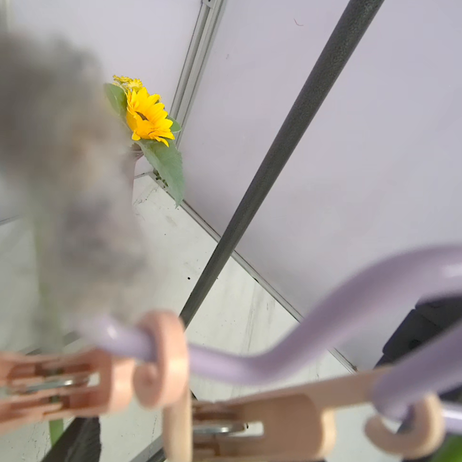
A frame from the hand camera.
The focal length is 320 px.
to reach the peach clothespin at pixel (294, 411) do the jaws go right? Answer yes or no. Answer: Yes.
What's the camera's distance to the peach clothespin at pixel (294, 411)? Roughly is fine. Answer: 72 millimetres.
